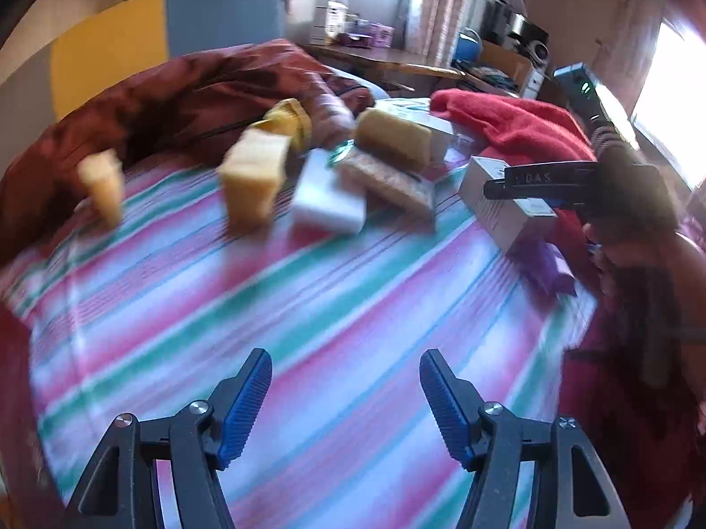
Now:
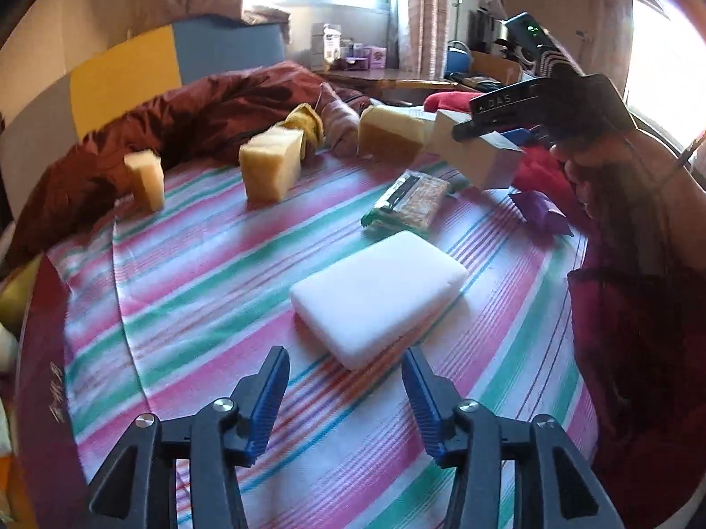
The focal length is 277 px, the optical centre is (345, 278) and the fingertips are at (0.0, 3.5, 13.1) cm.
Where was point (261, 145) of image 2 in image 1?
[245, 161]
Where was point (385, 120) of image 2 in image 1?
[386, 130]
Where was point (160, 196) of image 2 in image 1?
[119, 210]
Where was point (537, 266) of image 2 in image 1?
[533, 341]
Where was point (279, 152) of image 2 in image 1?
[266, 174]
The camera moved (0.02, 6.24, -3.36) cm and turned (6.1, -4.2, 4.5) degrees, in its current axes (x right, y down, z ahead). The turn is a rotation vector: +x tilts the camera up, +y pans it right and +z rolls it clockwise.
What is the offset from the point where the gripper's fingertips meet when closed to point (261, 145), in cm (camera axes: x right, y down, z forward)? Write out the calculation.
Same point in image 1: (245, 161)
Lens distortion: too large to triangulate
Estimated depth ≈ 21.5 cm
Right of the camera ≈ -7.3 cm
Down from the camera ≈ -11.8 cm
Offset = (right, down, depth) - fingertips = (-7.3, -11.8, 21.5) - (0.0, 3.5, 13.1) = (-7.3, -15.3, 8.4) cm
Between the fingers? no
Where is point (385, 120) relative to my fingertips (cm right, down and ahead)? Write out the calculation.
Same point in image 1: (386, 130)
Lens distortion: too large to triangulate
Estimated depth ≈ 27.6 cm
Right of the camera ≈ 4.6 cm
Down from the camera ≈ -18.1 cm
Offset = (right, down, depth) - fingertips = (4.6, -18.1, 27.6) - (0.0, 3.5, 13.1) = (4.6, -21.6, 14.5) cm
Between the fingers? no
